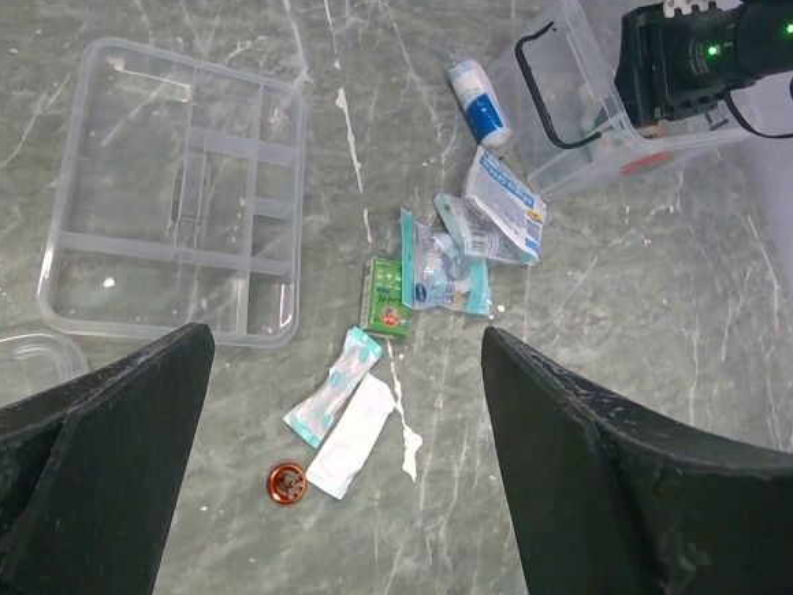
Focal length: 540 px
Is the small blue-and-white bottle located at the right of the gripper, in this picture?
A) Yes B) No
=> A
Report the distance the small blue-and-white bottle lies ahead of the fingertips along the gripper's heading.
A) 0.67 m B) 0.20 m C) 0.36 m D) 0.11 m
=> C
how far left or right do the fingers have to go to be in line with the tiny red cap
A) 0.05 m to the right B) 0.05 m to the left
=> B
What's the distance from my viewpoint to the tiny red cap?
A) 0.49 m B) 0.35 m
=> B
